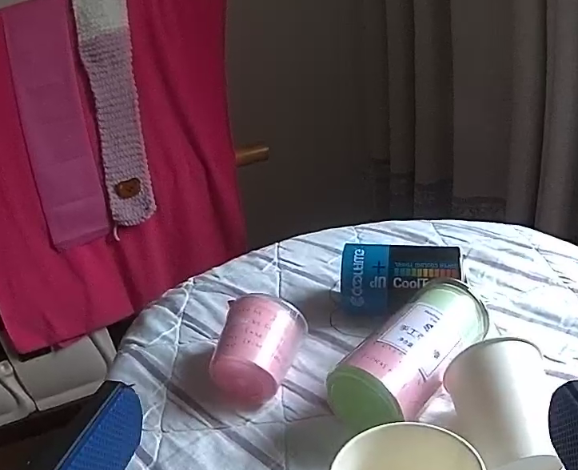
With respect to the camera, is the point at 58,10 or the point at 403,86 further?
the point at 403,86

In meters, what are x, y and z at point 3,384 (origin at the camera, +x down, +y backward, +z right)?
(0.380, -1.091, -0.755)

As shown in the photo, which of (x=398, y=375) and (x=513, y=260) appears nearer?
(x=398, y=375)

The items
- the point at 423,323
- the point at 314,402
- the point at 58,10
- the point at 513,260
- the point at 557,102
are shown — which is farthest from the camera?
the point at 58,10

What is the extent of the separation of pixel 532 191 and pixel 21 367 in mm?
1291

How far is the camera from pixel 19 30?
2.904ft

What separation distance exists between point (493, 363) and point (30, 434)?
133.7 centimetres

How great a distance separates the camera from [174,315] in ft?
1.577

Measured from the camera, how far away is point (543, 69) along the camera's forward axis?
85.4 cm

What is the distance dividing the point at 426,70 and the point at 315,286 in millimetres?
865

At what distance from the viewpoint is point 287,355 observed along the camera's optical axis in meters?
0.367

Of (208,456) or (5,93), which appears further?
(5,93)

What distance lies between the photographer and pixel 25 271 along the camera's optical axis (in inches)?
40.16

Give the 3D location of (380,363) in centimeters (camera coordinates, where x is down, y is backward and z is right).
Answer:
(8.1, -30.0, 5.7)

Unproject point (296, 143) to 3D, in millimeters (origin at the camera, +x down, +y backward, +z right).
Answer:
(-286, -1536, 23)

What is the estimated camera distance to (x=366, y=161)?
1.630m

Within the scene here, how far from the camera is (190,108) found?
109.0 cm

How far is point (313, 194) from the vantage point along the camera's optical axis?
5.306 feet

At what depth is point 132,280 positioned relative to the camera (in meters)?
1.143

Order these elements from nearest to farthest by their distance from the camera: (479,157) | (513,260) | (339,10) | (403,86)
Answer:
(513,260) < (479,157) < (403,86) < (339,10)

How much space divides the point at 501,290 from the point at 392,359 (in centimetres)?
20.4

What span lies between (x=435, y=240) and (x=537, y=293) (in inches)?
5.73

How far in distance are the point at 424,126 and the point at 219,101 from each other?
525mm
